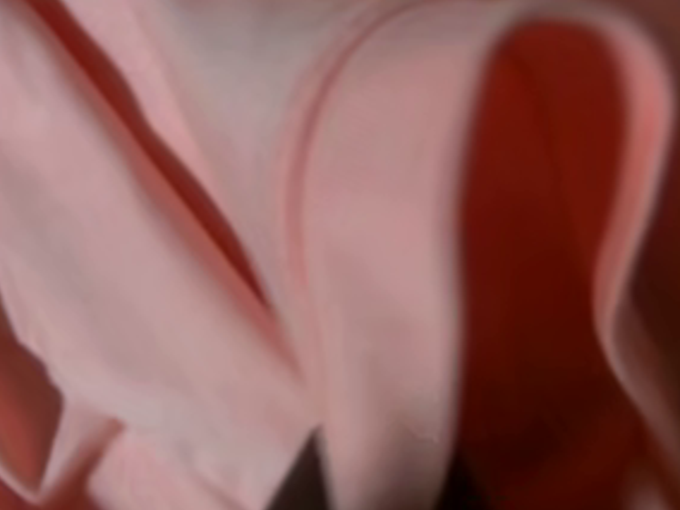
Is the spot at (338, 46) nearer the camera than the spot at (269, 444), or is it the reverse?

the spot at (338, 46)

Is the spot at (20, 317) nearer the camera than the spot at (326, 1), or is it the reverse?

the spot at (326, 1)

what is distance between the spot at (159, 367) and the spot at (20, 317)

31 millimetres

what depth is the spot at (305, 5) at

100 millimetres

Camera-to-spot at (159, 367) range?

122 millimetres

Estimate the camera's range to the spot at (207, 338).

116 millimetres

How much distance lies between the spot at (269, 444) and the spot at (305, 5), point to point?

62 millimetres

